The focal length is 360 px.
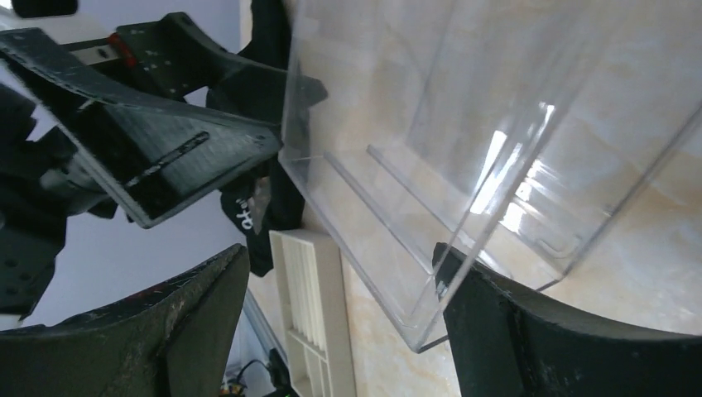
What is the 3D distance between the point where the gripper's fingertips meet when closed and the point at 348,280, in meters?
0.234

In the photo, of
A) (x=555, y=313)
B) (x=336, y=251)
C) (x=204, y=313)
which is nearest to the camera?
(x=555, y=313)

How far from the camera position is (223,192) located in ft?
1.744

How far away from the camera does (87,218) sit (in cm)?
58.7

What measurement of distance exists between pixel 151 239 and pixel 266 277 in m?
0.235

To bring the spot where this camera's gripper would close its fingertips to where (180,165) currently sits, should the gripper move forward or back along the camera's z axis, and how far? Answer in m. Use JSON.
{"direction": "forward", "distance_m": 0.026}

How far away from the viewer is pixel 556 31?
16.8cm

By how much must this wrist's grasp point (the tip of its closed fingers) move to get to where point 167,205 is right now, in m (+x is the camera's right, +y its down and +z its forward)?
(-0.090, -0.018, 0.033)

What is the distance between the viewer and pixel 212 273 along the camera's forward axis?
4.25 inches

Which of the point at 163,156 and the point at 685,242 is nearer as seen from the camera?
the point at 685,242

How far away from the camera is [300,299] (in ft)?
1.498

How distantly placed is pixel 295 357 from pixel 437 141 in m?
0.387

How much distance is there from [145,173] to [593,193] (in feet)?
0.707

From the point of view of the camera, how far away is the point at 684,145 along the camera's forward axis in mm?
136

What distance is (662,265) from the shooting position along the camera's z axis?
0.147 meters

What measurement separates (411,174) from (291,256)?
24.1 cm

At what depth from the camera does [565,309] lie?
8.3 centimetres

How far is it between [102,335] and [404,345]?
0.284m

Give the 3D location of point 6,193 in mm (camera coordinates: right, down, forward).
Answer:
(-225, -5, 231)

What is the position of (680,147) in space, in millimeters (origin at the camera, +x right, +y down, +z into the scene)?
(127, -21, 136)

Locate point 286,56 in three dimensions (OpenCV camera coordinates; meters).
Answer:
(-0.072, -0.158, 0.391)

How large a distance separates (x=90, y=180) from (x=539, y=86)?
0.270m

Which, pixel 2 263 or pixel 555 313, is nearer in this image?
pixel 555 313

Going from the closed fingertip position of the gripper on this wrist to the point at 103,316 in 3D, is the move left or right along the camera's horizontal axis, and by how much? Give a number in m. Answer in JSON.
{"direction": "left", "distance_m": 0.048}

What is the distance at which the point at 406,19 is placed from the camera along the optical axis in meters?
0.248

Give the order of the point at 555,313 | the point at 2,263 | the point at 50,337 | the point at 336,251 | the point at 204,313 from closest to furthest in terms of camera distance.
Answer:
the point at 50,337, the point at 555,313, the point at 204,313, the point at 2,263, the point at 336,251

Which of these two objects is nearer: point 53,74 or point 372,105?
point 53,74
